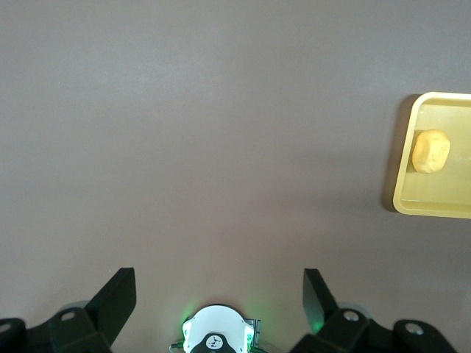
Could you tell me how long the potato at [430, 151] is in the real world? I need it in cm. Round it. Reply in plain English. The overall length of the potato at [430, 151] works out to 9 cm.
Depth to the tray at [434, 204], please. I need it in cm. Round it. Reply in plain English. Measured from the camera, the tray at [434, 204] is 63 cm away.
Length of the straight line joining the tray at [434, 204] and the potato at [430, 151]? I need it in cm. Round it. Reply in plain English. The 3D distance between the tray at [434, 204] and the potato at [430, 151] comes to 14 cm.
